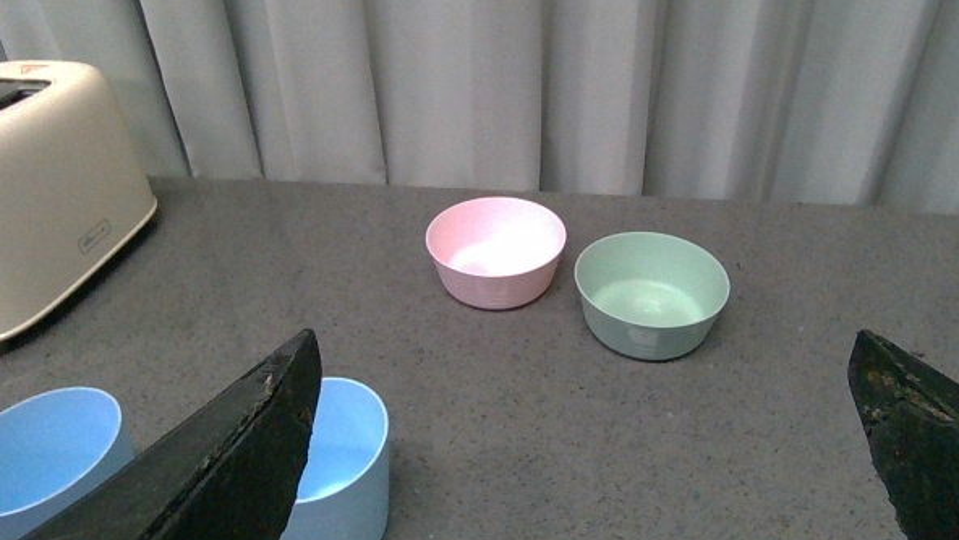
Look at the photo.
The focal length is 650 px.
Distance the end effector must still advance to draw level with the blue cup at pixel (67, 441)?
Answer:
Roughly 16.6 cm
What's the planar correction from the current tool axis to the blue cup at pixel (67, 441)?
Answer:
Left: 26.2 cm, down: 22.6 cm
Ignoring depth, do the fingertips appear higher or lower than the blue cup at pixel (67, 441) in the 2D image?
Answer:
Higher
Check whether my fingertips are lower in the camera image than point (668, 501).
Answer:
No
